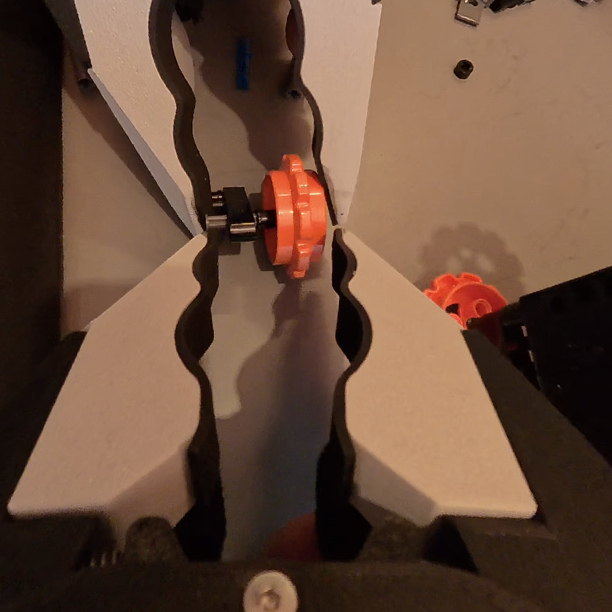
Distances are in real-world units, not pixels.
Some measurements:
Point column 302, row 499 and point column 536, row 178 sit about 159 mm from each other.
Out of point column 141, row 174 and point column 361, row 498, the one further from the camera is point column 141, row 174.
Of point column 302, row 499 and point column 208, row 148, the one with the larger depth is point column 208, row 148.
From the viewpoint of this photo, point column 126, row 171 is 167 mm away.
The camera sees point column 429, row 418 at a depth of 78 mm.
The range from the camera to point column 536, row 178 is 201 mm.
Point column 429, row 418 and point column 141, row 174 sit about 139 mm from each other.
